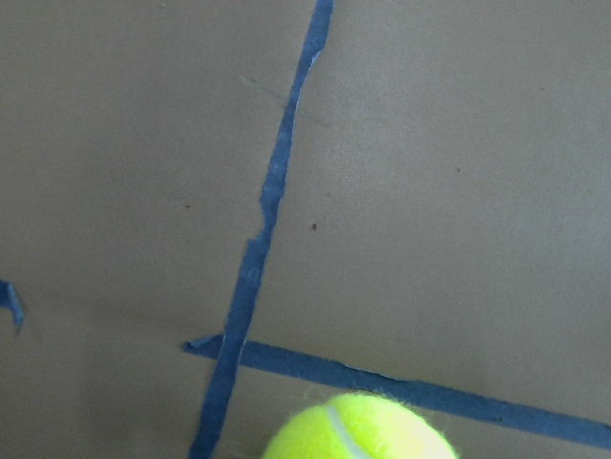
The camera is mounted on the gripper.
Less than 140 mm from the camera: is that where the spot at pixel (457, 18) is?
A) Yes B) No
-> B
Estimate how far from the lens the spot at pixel (474, 291) is.
A) 98 mm B) 195 mm
-> B
how far away is the spot at pixel (116, 245) from the camera in this shot
A) 185 mm B) 110 mm
-> A
Calculate the distance from the spot at pixel (474, 291) to the spot at pixel (457, 18).
A) 586 mm B) 141 mm C) 287 mm
-> B
How far are the spot at pixel (116, 245) and the spot at pixel (193, 297) from each other?
A) 98 mm B) 25 mm C) 62 mm D) 39 mm
-> D
Guess how far the spot at pixel (193, 297) is from the lens.
A) 183 mm B) 540 mm C) 314 mm
-> A
Could you estimate how far the spot at pixel (252, 426) is from the camera?
A) 50 mm B) 27 mm C) 173 mm D) 93 mm
-> C
Checking: how far is the spot at pixel (169, 77) from my camera right now?
A) 110 mm B) 715 mm C) 205 mm D) 383 mm
-> C
